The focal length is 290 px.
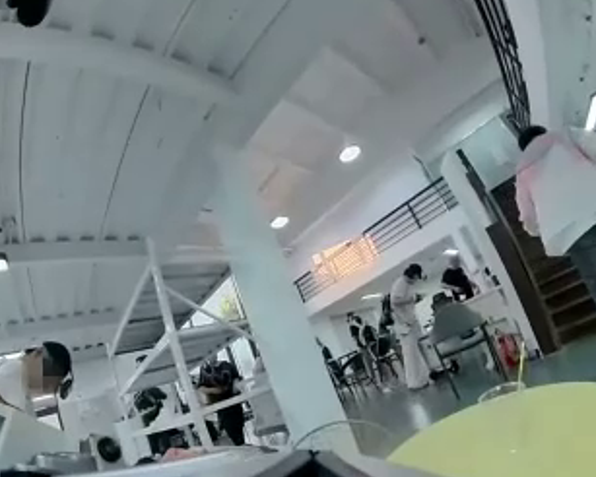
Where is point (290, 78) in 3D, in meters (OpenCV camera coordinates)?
(-0.056, -0.996, 1.793)

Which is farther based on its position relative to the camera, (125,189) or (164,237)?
(164,237)

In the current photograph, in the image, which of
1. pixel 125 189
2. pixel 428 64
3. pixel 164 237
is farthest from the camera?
pixel 428 64

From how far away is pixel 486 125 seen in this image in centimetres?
681.4

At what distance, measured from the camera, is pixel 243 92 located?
1870 millimetres

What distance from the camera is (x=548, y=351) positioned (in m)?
1.898

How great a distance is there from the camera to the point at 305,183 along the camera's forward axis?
343.22 inches

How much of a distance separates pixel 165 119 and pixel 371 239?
19.767ft

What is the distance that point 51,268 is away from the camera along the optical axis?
268.3 cm

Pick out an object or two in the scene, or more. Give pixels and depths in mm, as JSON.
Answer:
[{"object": "table", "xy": [558, 456], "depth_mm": 305}]

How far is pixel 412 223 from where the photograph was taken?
269.36 inches

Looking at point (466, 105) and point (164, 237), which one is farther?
point (466, 105)

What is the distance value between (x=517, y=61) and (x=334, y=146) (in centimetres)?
500.4

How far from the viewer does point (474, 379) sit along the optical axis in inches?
92.07

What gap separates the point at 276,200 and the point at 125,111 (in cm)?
728.0

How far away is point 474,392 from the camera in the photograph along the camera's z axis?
1993mm

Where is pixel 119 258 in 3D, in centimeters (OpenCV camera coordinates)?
(-180.4, 14.5, 277.2)

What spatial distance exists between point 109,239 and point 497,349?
3916mm
